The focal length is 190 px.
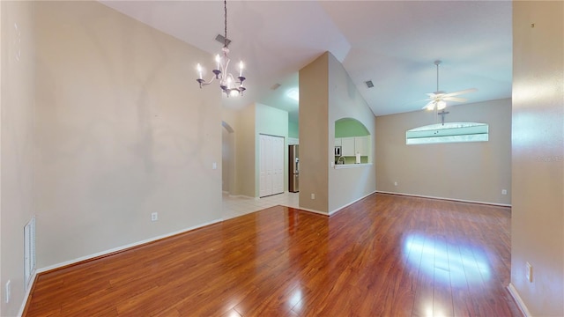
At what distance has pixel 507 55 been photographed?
137 inches

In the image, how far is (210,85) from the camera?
3.68 m

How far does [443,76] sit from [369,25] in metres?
2.56

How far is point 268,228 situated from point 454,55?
189 inches

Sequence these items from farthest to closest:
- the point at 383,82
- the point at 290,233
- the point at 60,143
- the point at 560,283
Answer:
1. the point at 383,82
2. the point at 290,233
3. the point at 60,143
4. the point at 560,283

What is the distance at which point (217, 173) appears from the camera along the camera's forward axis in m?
3.83

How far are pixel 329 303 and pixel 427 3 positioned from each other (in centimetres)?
393

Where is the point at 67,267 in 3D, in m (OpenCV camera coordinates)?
(-2.50, 1.27, 2.22)

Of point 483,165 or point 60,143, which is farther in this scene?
point 483,165

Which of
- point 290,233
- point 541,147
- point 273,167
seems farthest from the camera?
point 273,167

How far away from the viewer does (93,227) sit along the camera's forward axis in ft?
8.03

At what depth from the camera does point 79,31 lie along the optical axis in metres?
2.37

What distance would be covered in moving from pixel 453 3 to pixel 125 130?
16.0 feet

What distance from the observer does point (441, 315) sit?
1.53 metres

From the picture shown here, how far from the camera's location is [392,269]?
2.18m

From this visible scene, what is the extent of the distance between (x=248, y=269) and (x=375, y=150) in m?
6.70

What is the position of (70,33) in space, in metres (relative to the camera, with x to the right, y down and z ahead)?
(-2.56, -1.51, 2.31)

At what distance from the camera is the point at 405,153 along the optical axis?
6.69 m

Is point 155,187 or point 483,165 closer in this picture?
point 155,187

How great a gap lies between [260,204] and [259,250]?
2.70 meters

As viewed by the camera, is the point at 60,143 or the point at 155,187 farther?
the point at 155,187

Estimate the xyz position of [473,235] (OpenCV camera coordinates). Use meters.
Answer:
(3.15, 1.27, 3.14)

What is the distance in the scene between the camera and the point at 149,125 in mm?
2918
